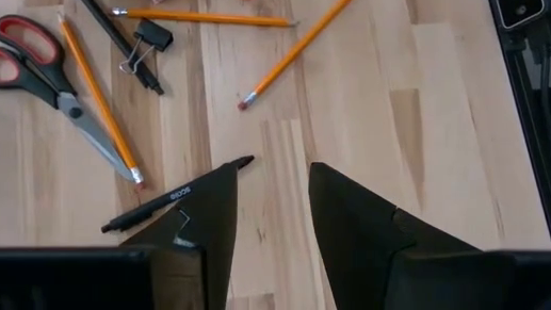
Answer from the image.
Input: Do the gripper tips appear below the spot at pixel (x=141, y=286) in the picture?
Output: nope
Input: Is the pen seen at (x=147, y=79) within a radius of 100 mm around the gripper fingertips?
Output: nope
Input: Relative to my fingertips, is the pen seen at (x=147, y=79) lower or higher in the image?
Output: higher
